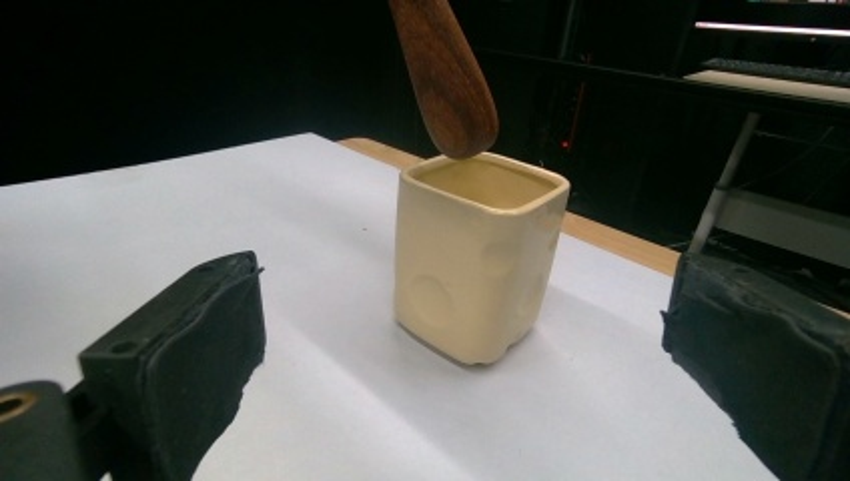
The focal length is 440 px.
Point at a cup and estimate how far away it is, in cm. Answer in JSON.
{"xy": [448, 253], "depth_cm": 23.5}
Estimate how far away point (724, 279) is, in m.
0.075
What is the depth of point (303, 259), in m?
0.367
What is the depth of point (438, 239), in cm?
23.7
